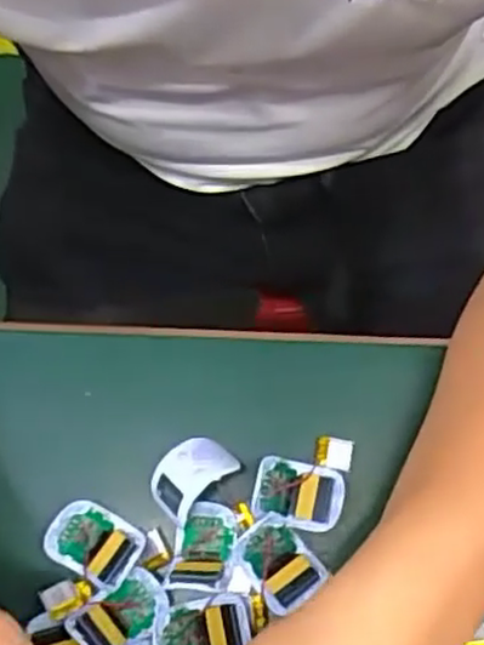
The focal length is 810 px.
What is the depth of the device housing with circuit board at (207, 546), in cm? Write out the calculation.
Edge pixels: (219, 503), (189, 589)
Actual span ≈ 4.2 cm
Span in pixels = sqrt((219 - 189)^2 + (589 - 503)^2) = 91 px
Depth = focal length * actual span / span in pixels = 810 * 4.2 / 91 = 37.4 cm
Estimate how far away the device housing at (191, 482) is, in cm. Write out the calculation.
Edge pixels: (158, 505), (221, 445)
Actual span ≈ 4.2 cm
Span in pixels = sqrt((221 - 158)^2 + (505 - 445)^2) = 87 px
Depth = focal length * actual span / span in pixels = 810 * 4.2 / 87 = 39.1 cm
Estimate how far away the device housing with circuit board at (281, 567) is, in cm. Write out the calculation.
Edge pixels: (248, 529), (307, 599)
Actual span ≈ 4.2 cm
Span in pixels = sqrt((307 - 248)^2 + (599 - 529)^2) = 92 px
Depth = focal length * actual span / span in pixels = 810 * 4.2 / 92 = 37.0 cm
